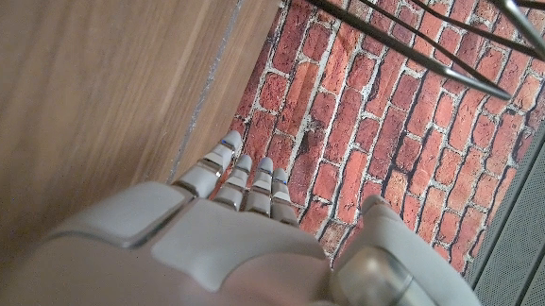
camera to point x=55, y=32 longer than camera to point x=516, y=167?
no
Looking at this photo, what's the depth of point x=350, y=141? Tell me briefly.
The image puts point x=350, y=141 at a depth of 56.6 centimeters.
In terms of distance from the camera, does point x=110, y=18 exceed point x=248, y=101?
no
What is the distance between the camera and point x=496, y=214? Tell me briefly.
Point x=496, y=214 is at a depth of 110.8 centimeters.
